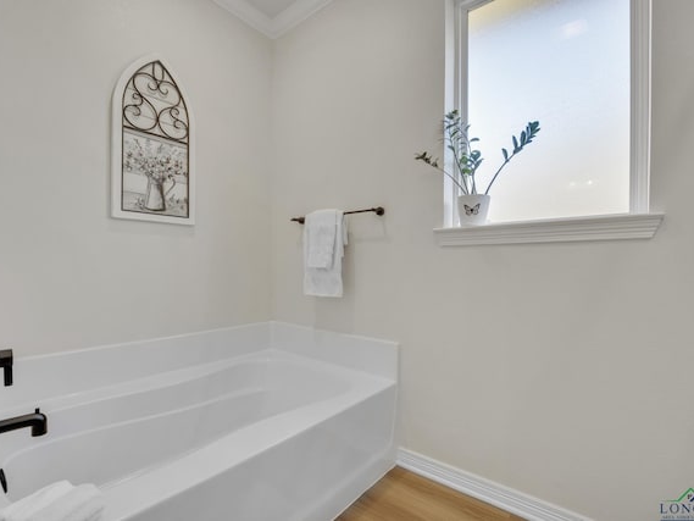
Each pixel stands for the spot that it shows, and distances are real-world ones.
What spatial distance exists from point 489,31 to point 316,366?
192 centimetres

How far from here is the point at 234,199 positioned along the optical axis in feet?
7.20

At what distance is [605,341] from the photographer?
121 centimetres

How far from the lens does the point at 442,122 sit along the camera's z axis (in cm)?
161

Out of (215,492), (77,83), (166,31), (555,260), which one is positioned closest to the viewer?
(215,492)

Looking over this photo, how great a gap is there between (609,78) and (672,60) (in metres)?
0.20

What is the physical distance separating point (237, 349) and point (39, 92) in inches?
61.4

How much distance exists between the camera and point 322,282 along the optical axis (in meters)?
1.95

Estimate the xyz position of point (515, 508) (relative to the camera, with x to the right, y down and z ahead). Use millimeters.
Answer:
(679, 997, 1385)

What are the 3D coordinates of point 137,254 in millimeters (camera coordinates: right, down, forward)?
(-1053, -30, 1778)

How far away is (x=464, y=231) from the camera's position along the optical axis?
4.95ft

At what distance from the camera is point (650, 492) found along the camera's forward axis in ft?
3.74

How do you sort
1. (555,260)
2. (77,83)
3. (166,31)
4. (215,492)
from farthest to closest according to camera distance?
(166,31) → (77,83) → (555,260) → (215,492)

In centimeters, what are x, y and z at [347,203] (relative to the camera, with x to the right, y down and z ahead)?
(0, -32, 196)

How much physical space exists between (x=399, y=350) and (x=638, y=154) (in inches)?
49.0

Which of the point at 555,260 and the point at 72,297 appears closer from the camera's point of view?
the point at 555,260

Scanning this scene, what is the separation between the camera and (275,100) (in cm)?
238

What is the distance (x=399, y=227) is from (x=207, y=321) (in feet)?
4.07

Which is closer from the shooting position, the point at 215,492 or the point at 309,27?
the point at 215,492

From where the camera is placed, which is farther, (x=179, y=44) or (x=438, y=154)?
(x=179, y=44)

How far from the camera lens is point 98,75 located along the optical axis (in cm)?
163

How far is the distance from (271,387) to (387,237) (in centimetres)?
115

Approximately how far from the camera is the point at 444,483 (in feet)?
5.13
